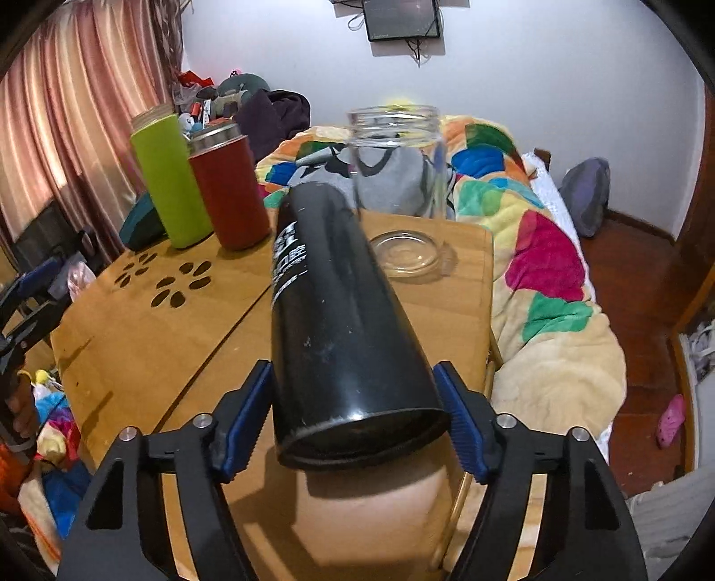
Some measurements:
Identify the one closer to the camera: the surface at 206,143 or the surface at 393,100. The surface at 206,143
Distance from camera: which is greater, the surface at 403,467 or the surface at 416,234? The surface at 416,234
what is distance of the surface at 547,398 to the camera About 19.7 centimetres
